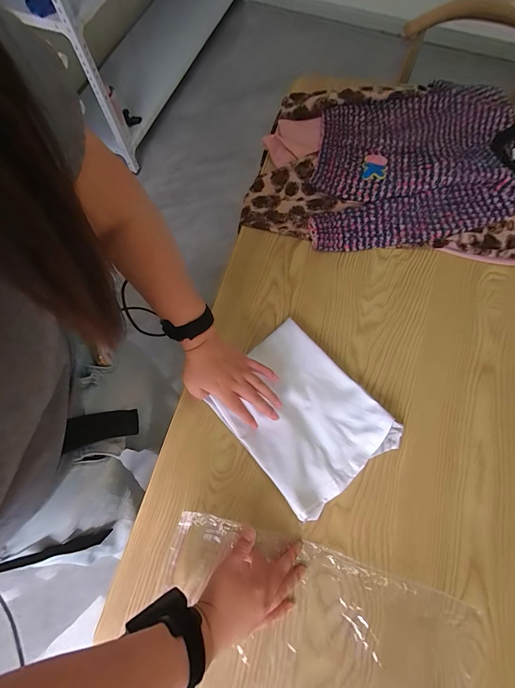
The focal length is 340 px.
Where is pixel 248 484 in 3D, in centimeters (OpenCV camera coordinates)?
(-1.3, 20.6, 49.4)

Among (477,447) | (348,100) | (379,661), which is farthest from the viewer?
(348,100)

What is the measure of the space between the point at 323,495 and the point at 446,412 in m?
0.231

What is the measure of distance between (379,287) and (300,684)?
573mm

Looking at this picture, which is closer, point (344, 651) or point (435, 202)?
point (344, 651)

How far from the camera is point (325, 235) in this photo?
0.622 m

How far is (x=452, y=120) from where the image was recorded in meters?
0.705

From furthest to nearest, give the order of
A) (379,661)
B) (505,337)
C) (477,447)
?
(505,337) → (477,447) → (379,661)

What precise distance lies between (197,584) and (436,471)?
0.380 meters

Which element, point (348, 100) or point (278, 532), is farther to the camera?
point (348, 100)

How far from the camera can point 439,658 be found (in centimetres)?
41.6

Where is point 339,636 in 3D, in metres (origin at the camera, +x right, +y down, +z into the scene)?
(0.105, 0.373, 0.432)

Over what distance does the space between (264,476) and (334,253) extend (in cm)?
40.5

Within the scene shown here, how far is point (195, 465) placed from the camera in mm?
513

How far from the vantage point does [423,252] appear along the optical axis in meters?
0.623

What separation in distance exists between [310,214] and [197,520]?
55.6 centimetres

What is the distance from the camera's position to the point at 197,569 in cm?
45.9

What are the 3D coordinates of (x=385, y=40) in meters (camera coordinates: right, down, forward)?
(0.770, -1.835, 2.052)

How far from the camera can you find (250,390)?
47.7cm

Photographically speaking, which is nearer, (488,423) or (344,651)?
(344,651)

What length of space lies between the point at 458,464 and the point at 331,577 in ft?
0.818

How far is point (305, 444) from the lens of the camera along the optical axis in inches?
19.57

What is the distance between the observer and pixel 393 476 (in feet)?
1.671
